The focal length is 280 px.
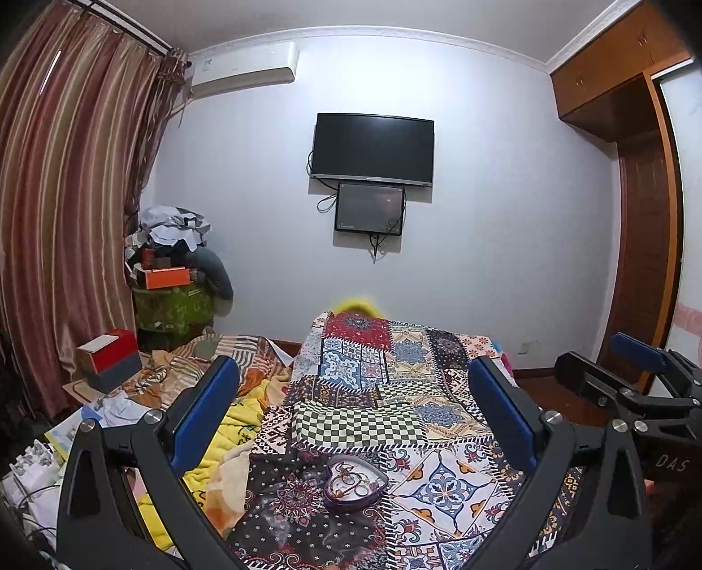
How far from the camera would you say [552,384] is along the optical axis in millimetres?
1628

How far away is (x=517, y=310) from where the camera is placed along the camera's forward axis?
1675 mm

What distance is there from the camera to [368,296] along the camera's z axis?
5.713ft

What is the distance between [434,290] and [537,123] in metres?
1.499

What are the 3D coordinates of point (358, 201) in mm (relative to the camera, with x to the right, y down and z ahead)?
(43, -487, 1557)

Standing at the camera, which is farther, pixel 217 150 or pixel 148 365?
pixel 217 150

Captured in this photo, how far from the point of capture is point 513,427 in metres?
0.073

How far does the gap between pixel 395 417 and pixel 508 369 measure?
610mm

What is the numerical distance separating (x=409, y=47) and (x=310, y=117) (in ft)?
3.006

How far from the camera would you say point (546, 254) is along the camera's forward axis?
5.182ft

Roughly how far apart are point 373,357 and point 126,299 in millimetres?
1570

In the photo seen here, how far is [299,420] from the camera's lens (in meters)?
0.481

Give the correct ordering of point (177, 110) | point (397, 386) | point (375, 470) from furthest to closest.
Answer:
point (177, 110)
point (397, 386)
point (375, 470)

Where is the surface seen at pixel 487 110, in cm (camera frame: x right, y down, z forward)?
(93.1, -119.0, 143.3)

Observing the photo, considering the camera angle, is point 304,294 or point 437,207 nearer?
point 437,207

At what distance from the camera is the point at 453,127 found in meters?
1.483

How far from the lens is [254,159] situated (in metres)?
1.619

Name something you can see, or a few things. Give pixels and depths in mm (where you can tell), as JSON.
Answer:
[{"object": "purple heart-shaped dish", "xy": [355, 482], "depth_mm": 339}, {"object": "crumpled yellow blanket", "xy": [223, 439], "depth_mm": 470}, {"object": "piled-up green stand", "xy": [173, 301], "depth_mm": 1350}, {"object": "red box", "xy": [113, 354]}]
